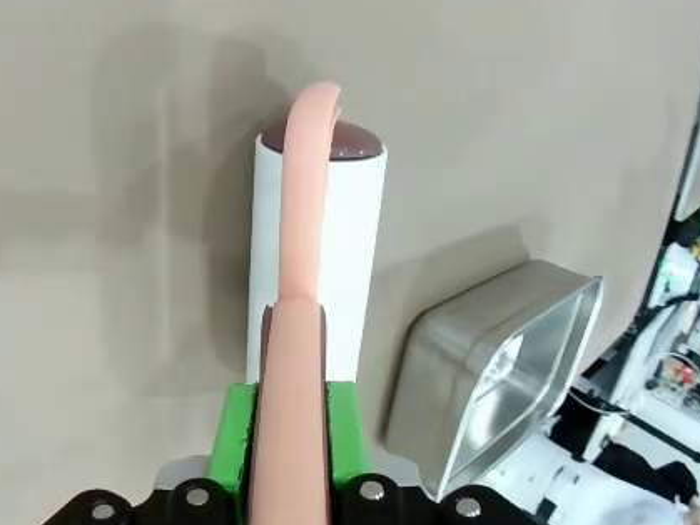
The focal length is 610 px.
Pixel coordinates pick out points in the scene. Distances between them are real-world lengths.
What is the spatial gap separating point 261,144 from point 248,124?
17 mm

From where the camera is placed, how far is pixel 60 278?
0.170m

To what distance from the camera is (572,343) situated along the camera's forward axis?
0.446m

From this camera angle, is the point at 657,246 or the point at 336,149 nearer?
the point at 336,149

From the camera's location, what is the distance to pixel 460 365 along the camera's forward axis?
0.310 meters

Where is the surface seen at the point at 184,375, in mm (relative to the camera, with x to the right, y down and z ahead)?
(-63, 44, 226)

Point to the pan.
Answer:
[495,375]

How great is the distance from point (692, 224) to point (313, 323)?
6.721ft

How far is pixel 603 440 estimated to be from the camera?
1.974 m

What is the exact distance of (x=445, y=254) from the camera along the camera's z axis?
1.112ft

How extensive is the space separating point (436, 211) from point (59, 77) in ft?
0.687

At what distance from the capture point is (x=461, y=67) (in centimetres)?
28.2

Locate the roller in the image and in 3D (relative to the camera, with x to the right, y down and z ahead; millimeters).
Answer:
(311,251), at (-11, -3, 169)

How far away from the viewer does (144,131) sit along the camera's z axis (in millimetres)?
173

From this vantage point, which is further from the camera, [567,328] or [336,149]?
[567,328]

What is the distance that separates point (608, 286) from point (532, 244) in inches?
11.49

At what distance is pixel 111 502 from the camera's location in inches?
3.81

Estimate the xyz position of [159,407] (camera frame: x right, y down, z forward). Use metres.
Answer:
(-0.073, 0.056, 0.222)

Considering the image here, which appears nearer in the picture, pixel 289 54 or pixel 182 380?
pixel 289 54
